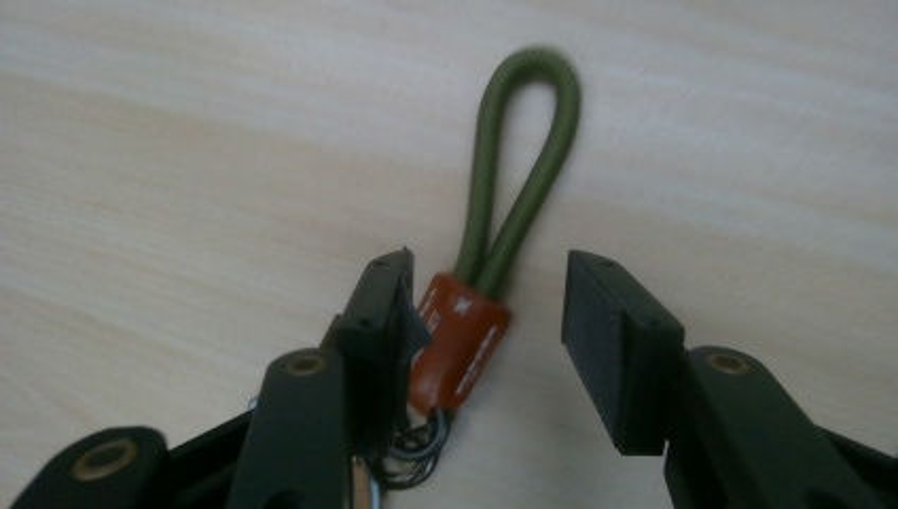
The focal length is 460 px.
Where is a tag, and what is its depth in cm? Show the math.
Location: (467, 321)
Opposite edges: (417, 407), (475, 291)
Size in pixels = √((475 - 417)² + (407 - 291)²) = 130 px
Real size ≈ 3.7 cm
Depth = focal length · real size / size in pixels = 460 · 3.7 / 130 = 13.1 cm
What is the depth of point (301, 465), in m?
0.050
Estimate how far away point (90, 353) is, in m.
0.175
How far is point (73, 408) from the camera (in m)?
0.179
